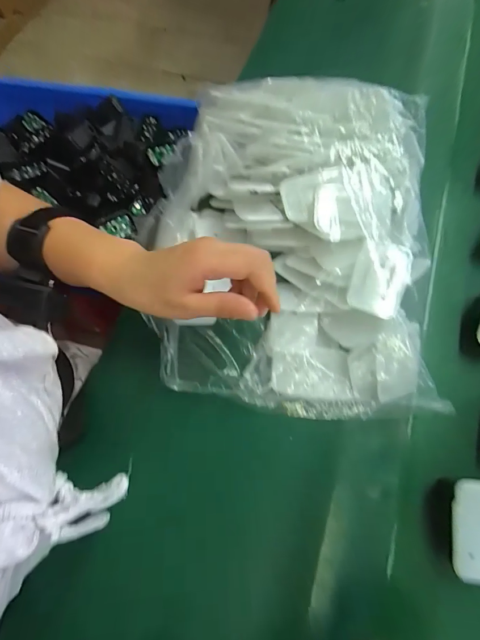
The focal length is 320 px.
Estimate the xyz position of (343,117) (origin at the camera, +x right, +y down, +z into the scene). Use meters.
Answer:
(0.103, -0.201, 0.320)

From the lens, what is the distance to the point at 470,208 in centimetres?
36.2

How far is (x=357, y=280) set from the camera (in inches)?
11.21

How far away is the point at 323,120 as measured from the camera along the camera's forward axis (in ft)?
1.063

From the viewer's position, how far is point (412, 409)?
0.269 m

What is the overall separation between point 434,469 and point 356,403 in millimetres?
91

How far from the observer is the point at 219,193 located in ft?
1.132

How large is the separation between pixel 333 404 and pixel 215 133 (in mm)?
286

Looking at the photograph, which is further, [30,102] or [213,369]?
[30,102]

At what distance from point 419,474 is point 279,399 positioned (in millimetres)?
136

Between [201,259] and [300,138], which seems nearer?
[201,259]

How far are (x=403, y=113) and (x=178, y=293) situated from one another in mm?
289

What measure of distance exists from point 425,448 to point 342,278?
0.555ft

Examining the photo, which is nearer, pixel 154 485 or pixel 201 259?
pixel 201 259

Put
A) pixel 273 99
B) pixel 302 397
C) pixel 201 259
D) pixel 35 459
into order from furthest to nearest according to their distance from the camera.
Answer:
pixel 273 99 → pixel 302 397 → pixel 201 259 → pixel 35 459

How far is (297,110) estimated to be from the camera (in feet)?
1.054

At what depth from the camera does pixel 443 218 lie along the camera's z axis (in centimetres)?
37.4

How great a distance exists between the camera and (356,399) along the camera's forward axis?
0.933 feet

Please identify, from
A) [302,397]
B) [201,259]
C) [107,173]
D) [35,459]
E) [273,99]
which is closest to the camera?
[35,459]

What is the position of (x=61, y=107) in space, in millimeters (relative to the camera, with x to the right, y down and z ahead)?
(-352, -420, 638)

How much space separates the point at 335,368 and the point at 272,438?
87 mm

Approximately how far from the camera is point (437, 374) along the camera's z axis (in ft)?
1.053

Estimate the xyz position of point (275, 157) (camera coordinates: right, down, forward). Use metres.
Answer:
(0.035, -0.159, 0.317)
